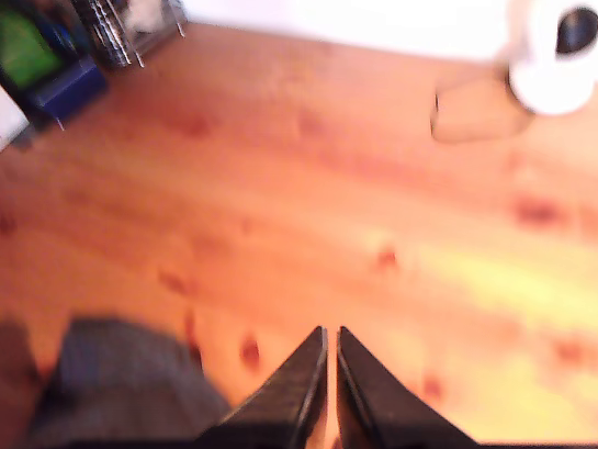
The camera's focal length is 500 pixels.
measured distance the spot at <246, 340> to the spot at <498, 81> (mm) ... 414
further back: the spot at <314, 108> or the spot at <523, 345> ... spot at <314, 108>
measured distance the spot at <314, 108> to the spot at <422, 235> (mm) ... 242
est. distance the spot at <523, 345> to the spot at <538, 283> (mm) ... 59
